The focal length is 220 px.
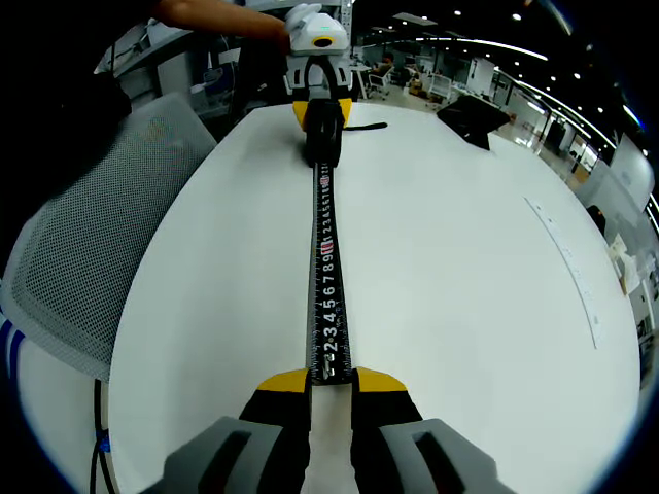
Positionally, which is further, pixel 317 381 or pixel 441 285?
pixel 441 285

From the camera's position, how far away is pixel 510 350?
0.133 meters

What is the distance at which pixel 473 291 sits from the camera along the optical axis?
0.166 m

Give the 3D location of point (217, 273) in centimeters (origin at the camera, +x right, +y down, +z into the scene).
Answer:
(-9.9, 1.0, 17.0)

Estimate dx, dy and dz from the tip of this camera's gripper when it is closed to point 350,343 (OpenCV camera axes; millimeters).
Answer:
(8, -6, 16)

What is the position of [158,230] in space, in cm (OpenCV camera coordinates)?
(-21.2, -3.9, 20.1)

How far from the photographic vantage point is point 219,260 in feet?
0.581

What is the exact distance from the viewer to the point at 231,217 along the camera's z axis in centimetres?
20.9

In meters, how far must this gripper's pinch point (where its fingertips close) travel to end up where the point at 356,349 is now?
0.019

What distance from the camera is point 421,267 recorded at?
0.180 meters

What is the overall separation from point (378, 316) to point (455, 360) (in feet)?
0.233

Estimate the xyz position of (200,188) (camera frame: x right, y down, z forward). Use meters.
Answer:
(-0.180, -0.100, 0.245)

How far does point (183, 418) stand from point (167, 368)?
0.135 ft

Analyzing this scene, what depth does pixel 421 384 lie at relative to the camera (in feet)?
0.407

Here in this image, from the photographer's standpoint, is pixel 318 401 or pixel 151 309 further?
pixel 151 309

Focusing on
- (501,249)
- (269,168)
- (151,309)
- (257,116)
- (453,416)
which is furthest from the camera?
(257,116)

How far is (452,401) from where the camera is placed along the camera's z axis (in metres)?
0.115

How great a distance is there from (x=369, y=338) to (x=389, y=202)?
150mm

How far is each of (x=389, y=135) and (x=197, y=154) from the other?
0.364 meters

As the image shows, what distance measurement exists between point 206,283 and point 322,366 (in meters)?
0.119

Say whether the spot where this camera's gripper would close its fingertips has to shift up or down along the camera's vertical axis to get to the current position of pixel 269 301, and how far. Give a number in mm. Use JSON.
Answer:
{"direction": "up", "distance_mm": 32}

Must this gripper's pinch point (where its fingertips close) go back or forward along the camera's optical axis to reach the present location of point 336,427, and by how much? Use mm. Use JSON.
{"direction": "back", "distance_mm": 18}

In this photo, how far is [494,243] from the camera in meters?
0.202

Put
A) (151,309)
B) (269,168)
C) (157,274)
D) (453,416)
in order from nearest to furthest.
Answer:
(453,416) → (151,309) → (157,274) → (269,168)

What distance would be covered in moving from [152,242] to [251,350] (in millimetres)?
183

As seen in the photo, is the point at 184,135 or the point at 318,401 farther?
the point at 184,135

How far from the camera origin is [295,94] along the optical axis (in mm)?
242
